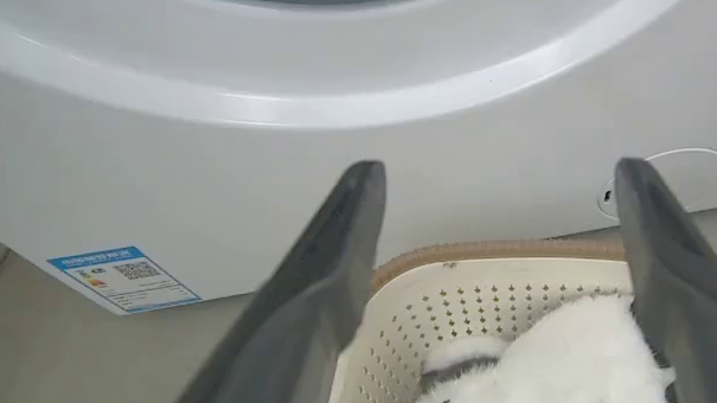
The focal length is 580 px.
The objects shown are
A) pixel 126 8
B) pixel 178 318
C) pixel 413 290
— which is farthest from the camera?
pixel 178 318

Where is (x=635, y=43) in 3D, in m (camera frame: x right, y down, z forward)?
(0.161, -0.093, 0.312)

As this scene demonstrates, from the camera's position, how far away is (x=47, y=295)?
0.68 meters

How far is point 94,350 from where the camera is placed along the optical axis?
0.63 meters

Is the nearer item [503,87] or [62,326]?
[503,87]

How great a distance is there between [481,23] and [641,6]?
0.10 m

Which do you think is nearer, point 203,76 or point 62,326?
point 203,76

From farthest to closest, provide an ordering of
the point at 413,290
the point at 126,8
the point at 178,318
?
the point at 178,318
the point at 413,290
the point at 126,8

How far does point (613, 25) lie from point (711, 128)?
14.3 cm

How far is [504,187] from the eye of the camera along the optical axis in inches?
17.46

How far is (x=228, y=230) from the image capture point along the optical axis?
480mm

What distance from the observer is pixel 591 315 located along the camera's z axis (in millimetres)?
385

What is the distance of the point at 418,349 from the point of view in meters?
0.49

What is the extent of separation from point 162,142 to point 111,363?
0.31m

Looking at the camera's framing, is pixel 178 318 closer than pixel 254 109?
No

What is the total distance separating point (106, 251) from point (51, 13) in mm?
215

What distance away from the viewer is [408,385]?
0.49 metres

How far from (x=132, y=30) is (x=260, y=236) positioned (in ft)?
0.63

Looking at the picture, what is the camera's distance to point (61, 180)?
422 millimetres

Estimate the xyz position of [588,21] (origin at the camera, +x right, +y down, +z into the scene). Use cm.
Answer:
(13.4, -10.7, 31.9)

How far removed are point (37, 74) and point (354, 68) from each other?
0.16 meters

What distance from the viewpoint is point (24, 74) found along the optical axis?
34.4cm

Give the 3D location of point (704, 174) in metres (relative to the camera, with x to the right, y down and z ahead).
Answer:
(0.285, -0.019, 0.435)
